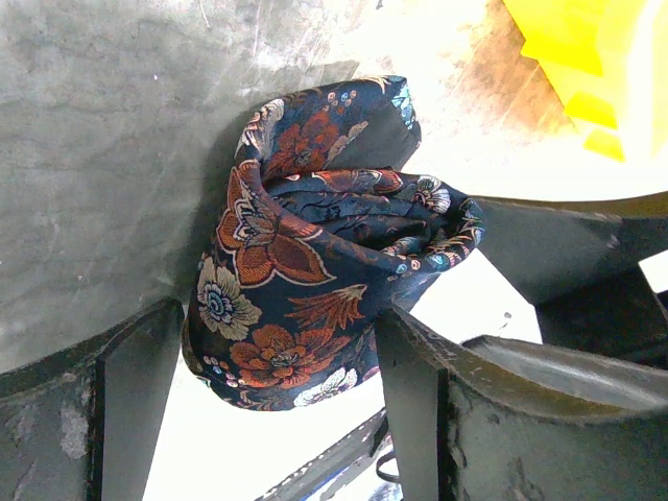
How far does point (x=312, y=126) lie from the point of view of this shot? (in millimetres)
About 139 mm

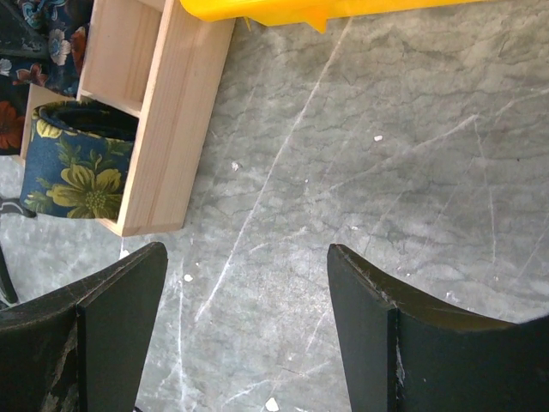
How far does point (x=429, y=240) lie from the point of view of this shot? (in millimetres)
About 189 mm

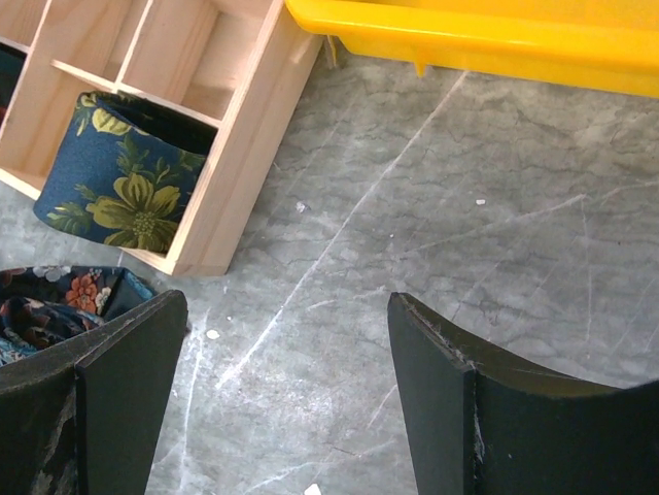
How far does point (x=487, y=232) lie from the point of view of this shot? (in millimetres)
About 232 mm

